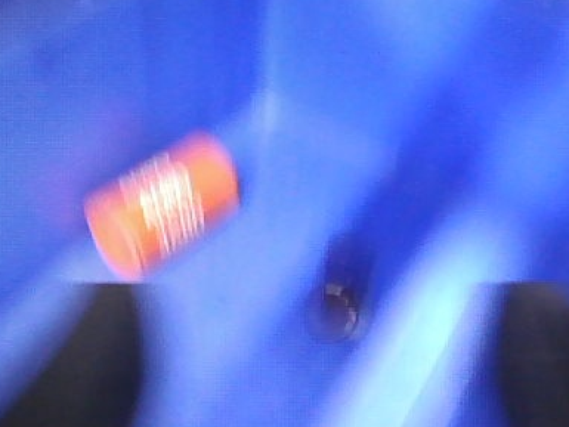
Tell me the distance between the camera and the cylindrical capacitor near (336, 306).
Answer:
42.8 centimetres
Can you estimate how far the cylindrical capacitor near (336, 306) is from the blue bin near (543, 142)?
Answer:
16.7 centimetres
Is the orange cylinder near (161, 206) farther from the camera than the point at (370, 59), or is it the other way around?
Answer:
the point at (370, 59)
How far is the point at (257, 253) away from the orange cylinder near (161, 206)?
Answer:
7.5 centimetres
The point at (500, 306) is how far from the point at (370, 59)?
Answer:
40.2 centimetres
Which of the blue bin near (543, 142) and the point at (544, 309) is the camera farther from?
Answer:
the blue bin near (543, 142)
